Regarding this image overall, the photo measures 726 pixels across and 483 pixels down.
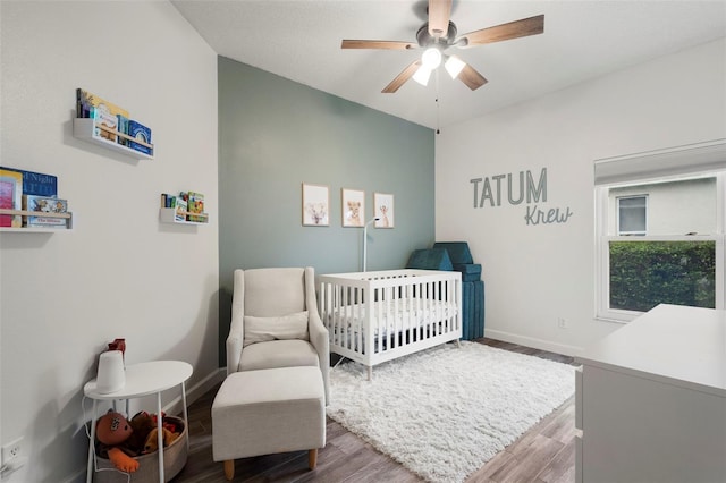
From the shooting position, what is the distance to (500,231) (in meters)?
3.78

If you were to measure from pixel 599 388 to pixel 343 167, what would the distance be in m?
3.00

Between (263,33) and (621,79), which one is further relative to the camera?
(621,79)

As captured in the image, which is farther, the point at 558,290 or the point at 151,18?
the point at 558,290

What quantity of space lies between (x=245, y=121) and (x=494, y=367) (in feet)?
10.1

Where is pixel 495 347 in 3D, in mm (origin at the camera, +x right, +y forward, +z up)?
(1418, 3479, -1138)

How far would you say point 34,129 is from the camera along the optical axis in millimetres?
1284

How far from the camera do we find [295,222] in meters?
3.15

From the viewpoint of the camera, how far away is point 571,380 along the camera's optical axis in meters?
2.62

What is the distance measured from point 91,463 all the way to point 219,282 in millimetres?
1437

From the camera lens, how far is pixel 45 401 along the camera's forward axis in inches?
51.8

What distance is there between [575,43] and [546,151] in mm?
1123

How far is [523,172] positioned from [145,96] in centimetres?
346

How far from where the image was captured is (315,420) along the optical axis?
62.2 inches

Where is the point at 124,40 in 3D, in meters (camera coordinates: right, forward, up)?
(-1.28, 1.74, 1.08)

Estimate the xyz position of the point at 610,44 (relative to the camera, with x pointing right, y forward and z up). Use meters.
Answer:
(1.91, 2.50, 1.52)

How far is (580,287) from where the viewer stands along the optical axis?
3172 millimetres

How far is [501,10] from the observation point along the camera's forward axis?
82.7 inches

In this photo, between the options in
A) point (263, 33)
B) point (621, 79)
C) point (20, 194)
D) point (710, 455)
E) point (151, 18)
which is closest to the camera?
point (710, 455)

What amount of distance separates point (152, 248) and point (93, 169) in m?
0.56

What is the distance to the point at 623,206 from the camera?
3.04 meters

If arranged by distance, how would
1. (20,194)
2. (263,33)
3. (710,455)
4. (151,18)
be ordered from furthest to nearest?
1. (263,33)
2. (151,18)
3. (20,194)
4. (710,455)

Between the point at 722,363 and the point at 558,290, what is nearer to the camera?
the point at 722,363
